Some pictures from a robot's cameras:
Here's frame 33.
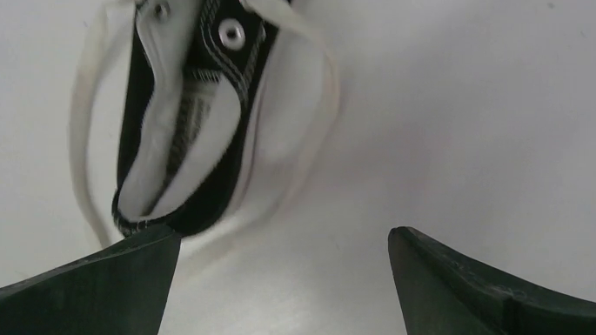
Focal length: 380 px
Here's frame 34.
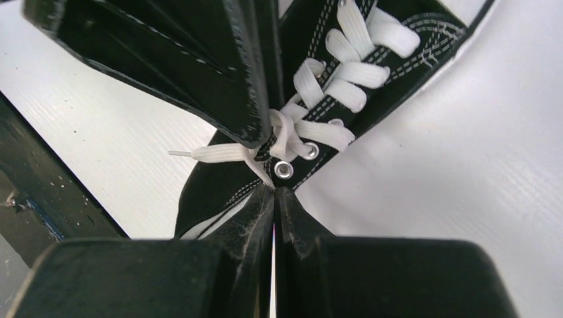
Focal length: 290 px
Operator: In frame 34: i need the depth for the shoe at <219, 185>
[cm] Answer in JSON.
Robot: {"answer_cm": 18.4}
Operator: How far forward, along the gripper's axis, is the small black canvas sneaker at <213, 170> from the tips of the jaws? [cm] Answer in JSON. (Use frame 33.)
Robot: {"answer_cm": 4.3}
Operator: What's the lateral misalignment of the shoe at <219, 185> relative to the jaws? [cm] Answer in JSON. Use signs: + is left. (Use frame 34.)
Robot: {"left_cm": 3.6}
